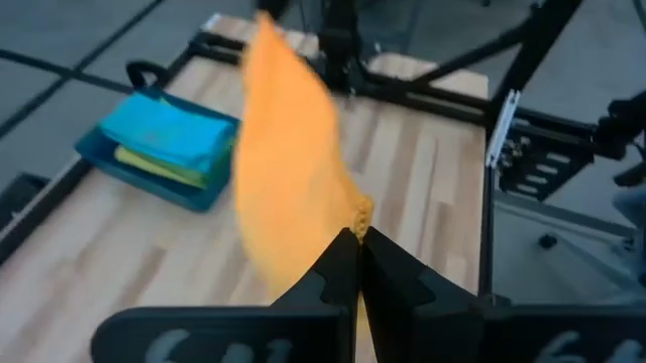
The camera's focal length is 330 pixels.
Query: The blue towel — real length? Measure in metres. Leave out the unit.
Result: 0.206
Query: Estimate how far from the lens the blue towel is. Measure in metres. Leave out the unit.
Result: 0.561
